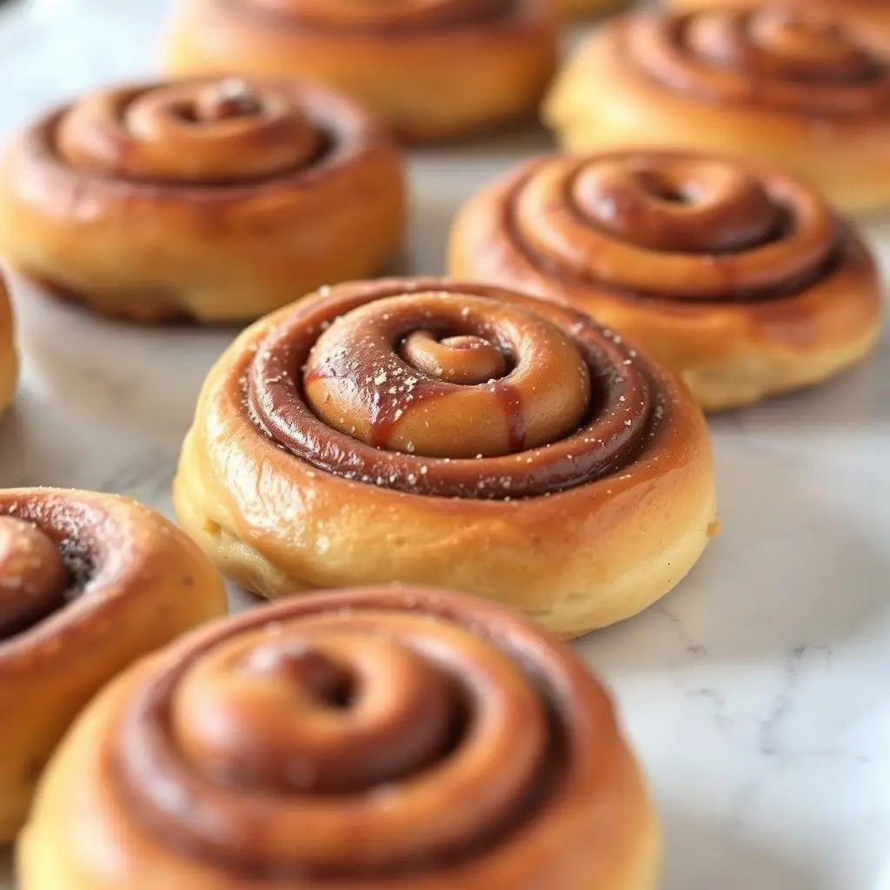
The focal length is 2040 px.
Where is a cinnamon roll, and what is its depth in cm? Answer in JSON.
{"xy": [449, 452], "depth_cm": 37.6}
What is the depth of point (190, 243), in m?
0.458
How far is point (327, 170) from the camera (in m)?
0.480
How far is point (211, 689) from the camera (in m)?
0.294
